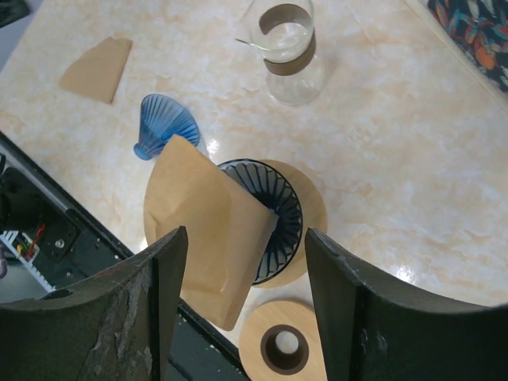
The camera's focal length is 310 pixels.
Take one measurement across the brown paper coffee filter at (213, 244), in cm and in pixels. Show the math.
True size: about 9.9 cm
Endpoints: (147, 188), (253, 278)
Size in the image = sqrt((253 - 147)^2 + (278 - 188)^2) = 139 px
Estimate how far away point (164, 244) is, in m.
0.115
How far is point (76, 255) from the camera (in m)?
0.506
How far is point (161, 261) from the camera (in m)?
0.103
